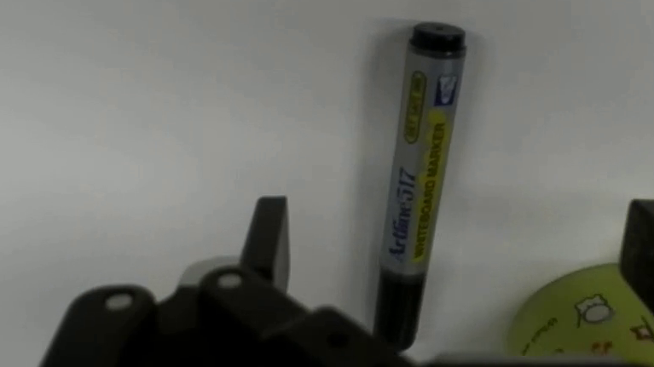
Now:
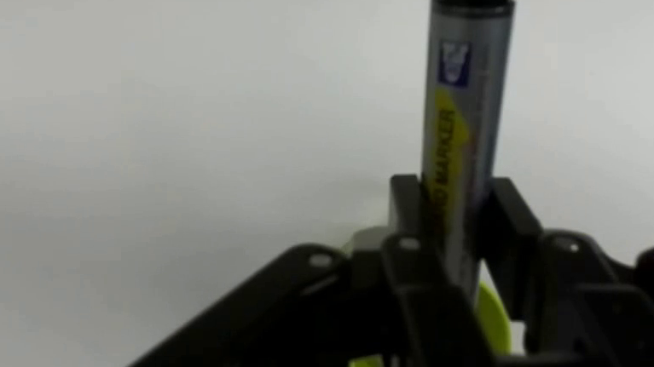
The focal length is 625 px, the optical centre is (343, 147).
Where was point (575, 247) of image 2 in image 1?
on the gripper
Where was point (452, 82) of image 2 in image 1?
moved
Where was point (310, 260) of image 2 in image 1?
on the gripper
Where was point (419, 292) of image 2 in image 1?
on the gripper
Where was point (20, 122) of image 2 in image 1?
[19, 124]
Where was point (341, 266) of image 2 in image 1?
on the gripper
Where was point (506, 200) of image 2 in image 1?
on the gripper
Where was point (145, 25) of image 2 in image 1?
out of view
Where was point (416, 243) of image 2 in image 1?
on the gripper
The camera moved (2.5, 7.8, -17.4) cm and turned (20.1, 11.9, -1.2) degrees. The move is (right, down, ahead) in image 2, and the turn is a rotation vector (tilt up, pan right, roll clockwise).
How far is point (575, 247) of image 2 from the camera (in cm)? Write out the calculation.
In image 1: it moves with the camera, so can't triangulate
Depth by eye ≈ 12.7 cm
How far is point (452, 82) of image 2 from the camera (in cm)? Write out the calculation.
In image 1: it moved, so can't triangulate
Depth by eye ≈ 14.1 cm
